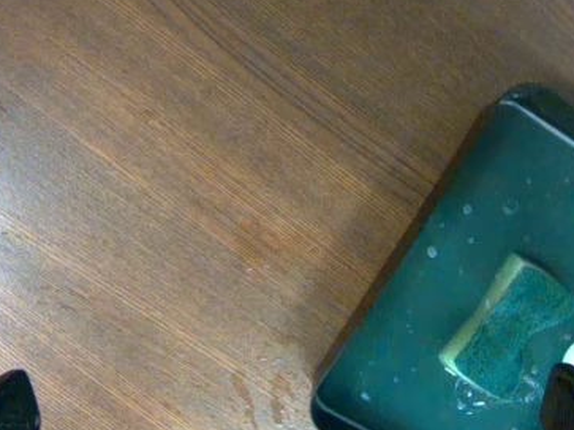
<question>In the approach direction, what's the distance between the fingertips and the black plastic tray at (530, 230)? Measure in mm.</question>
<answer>About 261 mm.</answer>
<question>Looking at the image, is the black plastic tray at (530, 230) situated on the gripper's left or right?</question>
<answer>Right.</answer>
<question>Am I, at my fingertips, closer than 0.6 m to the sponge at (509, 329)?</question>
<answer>Yes.</answer>
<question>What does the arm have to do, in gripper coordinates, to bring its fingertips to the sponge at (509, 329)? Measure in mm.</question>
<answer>Right: 152 mm, down: 159 mm and forward: 217 mm.</answer>
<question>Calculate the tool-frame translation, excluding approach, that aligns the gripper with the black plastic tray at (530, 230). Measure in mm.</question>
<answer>Right: 173 mm and down: 103 mm.</answer>
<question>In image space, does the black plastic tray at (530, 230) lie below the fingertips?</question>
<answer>No.</answer>
